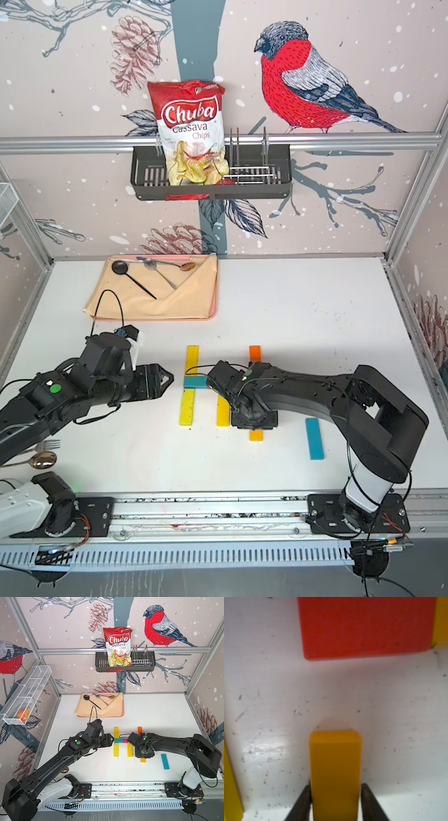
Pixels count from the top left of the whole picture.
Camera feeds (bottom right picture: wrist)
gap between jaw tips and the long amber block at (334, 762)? 3.5 cm
